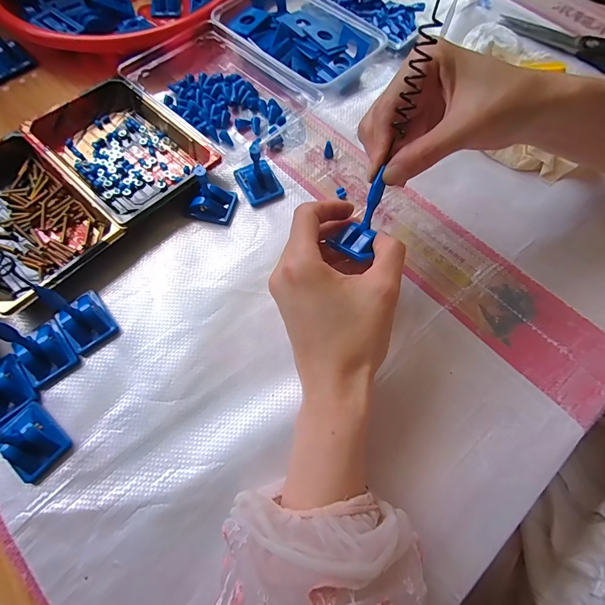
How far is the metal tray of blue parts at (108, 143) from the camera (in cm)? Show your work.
Opposite edges: (21, 128), (220, 160)
Real size ≈ 18.9 cm
Size in pixels = √((220 − 21)² + (160 − 128)²) = 202 px
Focal length ≈ 360 px
Depth = focal length × real size / size in pixels = 360 × 18.9 / 202 = 33.7 cm
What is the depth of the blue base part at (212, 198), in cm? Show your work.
Opposite edges: (205, 168), (193, 218)
Real size ≈ 4.5 cm
Size in pixels = √((205 − 193)² + (218 − 168)²) = 51 px
Depth = focal length × real size / size in pixels = 360 × 4.5 / 51 = 31.8 cm
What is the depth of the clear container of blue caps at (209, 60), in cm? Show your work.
Opposite edges: (150, 49), (303, 144)
Real size ≈ 18.2 cm
Size in pixels = √((303 − 150)² + (144 − 49)²) = 180 px
Depth = focal length × real size / size in pixels = 360 × 18.2 / 180 = 36.4 cm
